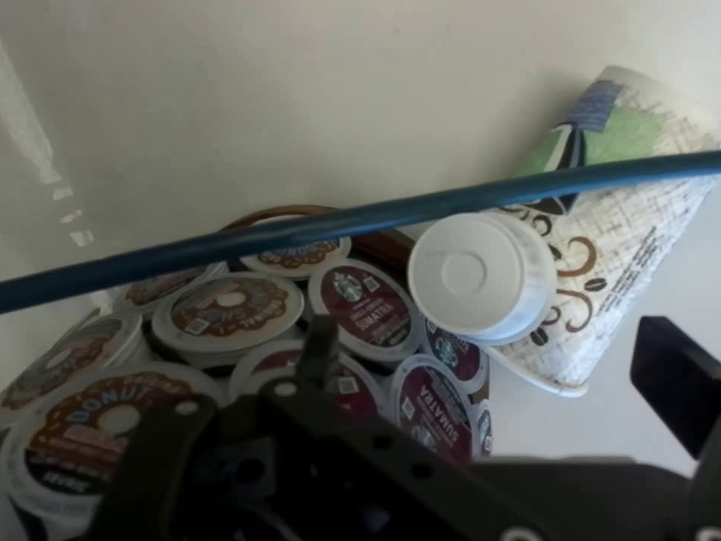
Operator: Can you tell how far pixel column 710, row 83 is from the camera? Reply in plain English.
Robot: Approximately 23.2 cm.
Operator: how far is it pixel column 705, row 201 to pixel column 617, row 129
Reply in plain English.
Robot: roughly 9.0 cm
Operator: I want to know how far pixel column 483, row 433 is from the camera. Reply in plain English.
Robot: Pixel column 483, row 433 sits about 22.8 cm away.
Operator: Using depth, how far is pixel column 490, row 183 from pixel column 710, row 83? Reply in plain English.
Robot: Approximately 13.2 cm.
